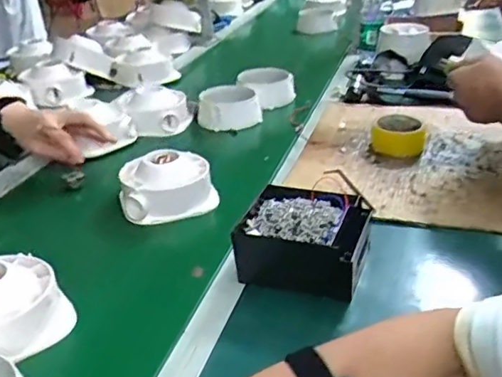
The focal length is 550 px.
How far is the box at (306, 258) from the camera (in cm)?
66.9
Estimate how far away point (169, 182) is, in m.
0.775
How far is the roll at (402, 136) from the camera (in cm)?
94.7
